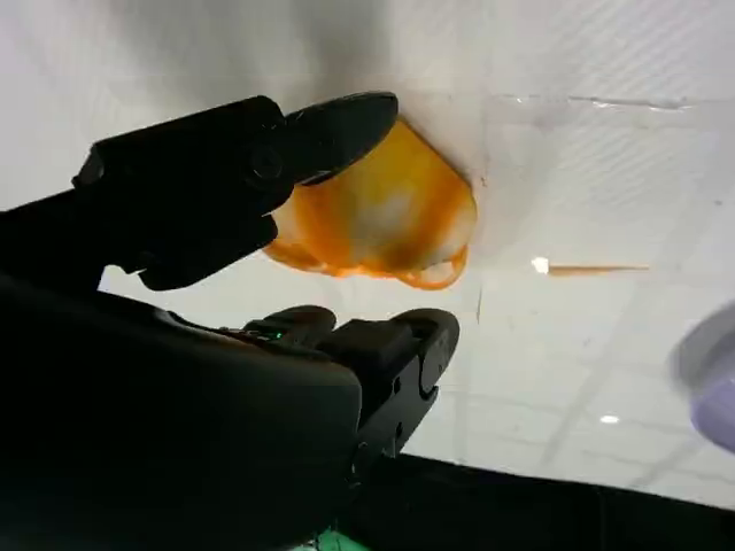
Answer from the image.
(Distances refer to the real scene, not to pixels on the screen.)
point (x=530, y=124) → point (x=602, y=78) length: 3cm
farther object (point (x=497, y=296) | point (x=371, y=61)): point (x=497, y=296)
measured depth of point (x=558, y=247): 21cm
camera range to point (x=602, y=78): 15cm
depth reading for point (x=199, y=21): 17cm
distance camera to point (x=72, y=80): 21cm
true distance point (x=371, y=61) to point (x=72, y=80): 15cm
